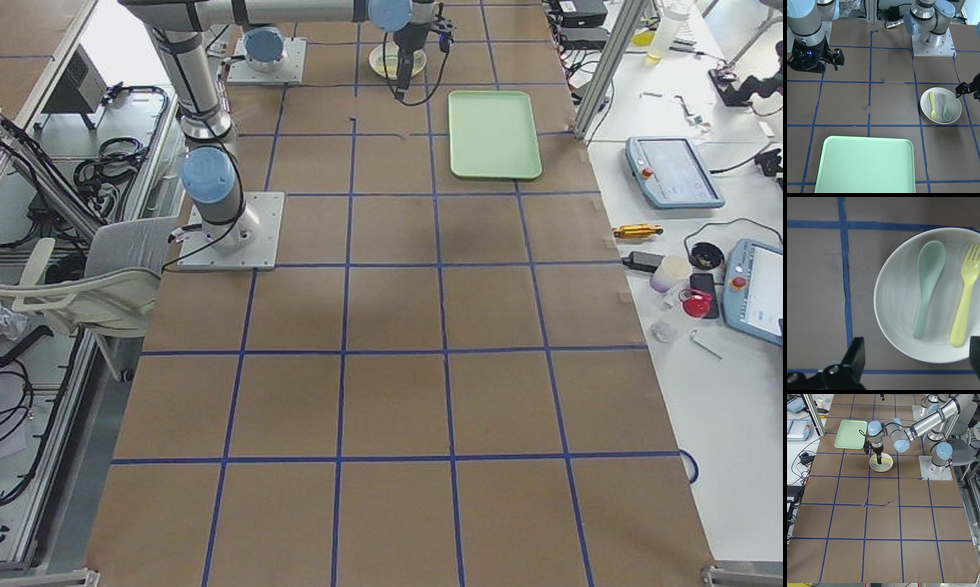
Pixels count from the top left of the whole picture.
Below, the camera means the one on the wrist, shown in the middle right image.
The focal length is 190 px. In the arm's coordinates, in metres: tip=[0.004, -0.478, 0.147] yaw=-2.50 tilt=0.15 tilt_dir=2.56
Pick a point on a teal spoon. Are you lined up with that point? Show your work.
Teal spoon: at (927, 286)
Going straight down, the gripper lands at: (908, 290)
Gap right in the picture ~ 0.029 m
Gap up in the picture ~ 0.006 m
Picture right, in the arm's axes = (cos(yaw), sin(yaw)) = (cos(-2.50), sin(-2.50)) = (-0.801, -0.598)
Picture up, in the arm's axes = (-sin(yaw), cos(yaw)) = (0.598, -0.801)
Move = gap right * picture right + gap up * picture up = 0.029 * (-0.801, -0.598) + 0.006 * (0.598, -0.801) = (-0.020, -0.022) m
New position = tip + move = (0.004, -0.478) + (-0.020, -0.022) = (-0.016, -0.500) m
Distance to move = sqrt((-0.020)**2 + (-0.022)**2) = 0.030 m
Lined up (within 0.02 m)? 0.030 >= 0.02, so no
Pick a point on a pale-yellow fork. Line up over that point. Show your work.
Pale-yellow fork: at (965, 303)
Going straight down, the gripper lands at: (908, 290)
Gap right in the picture ~ 0.085 m
Gap up in the picture ~ -0.020 m
Picture right, in the arm's axes = (cos(yaw), sin(yaw)) = (cos(-2.50), sin(-2.50)) = (-0.801, -0.598)
Picture up, in the arm's axes = (-sin(yaw), cos(yaw)) = (0.598, -0.801)
Move = gap right * picture right + gap up * picture up = 0.085 * (-0.801, -0.598) + (-0.020) * (0.598, -0.801) = (-0.080, -0.035) m
New position = tip + move = (0.004, -0.478) + (-0.080, -0.035) = (-0.076, -0.513) m
Distance to move = sqrt((-0.080)**2 + (-0.035)**2) = 0.087 m
Lined up already (within 0.02 m)? 0.087 >= 0.02, so no
